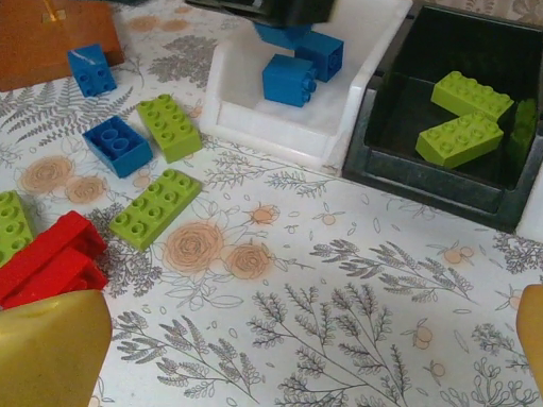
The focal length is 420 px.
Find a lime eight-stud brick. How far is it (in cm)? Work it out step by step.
Location: (151, 213)
Opposite edges: (124, 239), (187, 176)
Apparent span = √((187 − 124)² + (239 − 176)²) = 89 px
True span ≈ 6.2 cm
Distance from the camera = focal length × true span / apparent span = 420 × 6.2 / 89 = 29.3 cm
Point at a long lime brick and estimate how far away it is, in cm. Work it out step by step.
Location: (170, 125)
Opposite edges: (153, 136), (186, 116)
Apparent span = √((186 − 153)² + (136 − 116)²) = 39 px
True span ≈ 3.1 cm
Distance from the camera = focal length × true span / apparent span = 420 × 3.1 / 39 = 33.4 cm
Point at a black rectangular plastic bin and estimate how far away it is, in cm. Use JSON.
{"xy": [508, 55], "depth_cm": 36.3}
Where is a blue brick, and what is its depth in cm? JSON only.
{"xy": [118, 146], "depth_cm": 33.3}
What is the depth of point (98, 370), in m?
0.089
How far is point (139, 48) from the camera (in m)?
0.461
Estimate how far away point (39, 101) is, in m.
0.398
